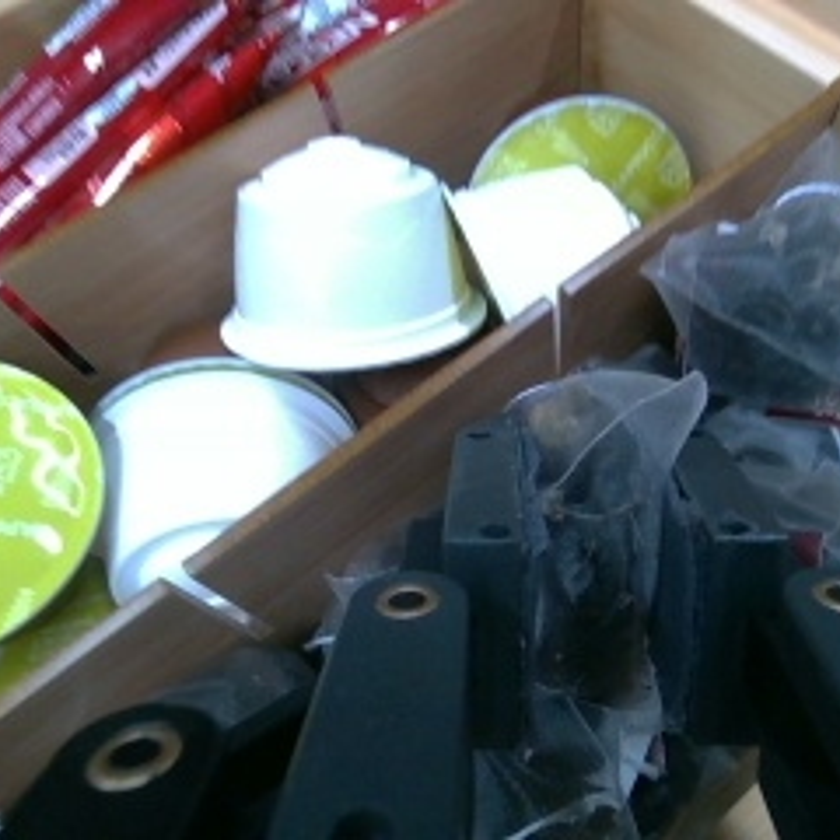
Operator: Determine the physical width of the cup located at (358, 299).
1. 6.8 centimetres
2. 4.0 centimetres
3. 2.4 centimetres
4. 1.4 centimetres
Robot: 2
